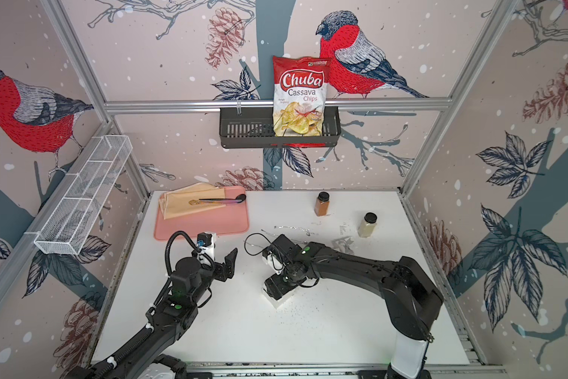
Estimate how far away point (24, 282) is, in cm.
65.8
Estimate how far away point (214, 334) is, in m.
0.86
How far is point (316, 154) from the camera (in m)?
1.14
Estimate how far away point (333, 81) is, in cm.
91.4
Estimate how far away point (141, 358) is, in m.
0.49
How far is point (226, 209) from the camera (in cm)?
115.7
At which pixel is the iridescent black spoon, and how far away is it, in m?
(242, 198), 1.189 m
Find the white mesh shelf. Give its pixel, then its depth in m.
(83, 191), 0.801 m
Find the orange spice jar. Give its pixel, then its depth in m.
(322, 206), 1.104 m
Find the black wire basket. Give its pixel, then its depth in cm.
(241, 127), 95.5 cm
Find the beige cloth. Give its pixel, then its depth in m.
(174, 203), 1.185 m
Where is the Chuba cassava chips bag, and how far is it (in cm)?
(300, 83), 84.5 cm
